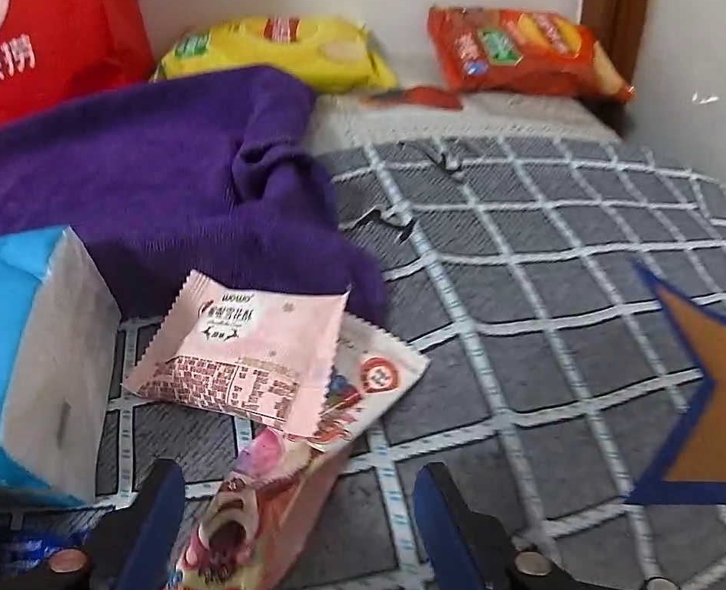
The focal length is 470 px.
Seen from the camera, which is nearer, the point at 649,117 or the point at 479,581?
the point at 479,581

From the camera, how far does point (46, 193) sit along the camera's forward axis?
0.814 feet

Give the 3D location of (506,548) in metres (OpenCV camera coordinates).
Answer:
(0.029, 0.046, 0.077)

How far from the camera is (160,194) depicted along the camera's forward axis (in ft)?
0.783

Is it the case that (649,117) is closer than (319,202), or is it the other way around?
(319,202)

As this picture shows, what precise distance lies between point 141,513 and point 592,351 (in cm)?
16.6

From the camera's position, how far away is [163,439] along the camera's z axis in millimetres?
144

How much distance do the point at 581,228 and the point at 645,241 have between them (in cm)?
4.2

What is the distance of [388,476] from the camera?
0.137 meters

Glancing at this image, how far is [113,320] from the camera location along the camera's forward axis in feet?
0.558

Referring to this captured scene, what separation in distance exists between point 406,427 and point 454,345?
0.038 meters

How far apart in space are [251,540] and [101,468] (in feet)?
0.225

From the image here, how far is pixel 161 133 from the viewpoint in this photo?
0.287 meters

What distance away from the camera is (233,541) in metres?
0.102

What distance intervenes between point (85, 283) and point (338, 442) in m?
0.103

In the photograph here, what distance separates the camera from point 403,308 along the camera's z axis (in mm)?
184

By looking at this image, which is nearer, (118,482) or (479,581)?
(479,581)

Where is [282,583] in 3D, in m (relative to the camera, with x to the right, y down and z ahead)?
(-0.021, 0.080, 0.112)

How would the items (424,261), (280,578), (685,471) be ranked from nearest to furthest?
(280,578), (685,471), (424,261)

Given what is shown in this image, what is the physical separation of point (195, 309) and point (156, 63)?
343mm

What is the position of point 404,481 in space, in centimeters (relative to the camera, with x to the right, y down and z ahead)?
(1.4, 5.6, 13.6)

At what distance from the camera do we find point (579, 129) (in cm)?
33.6

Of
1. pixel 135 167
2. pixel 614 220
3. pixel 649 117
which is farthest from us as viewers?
pixel 649 117
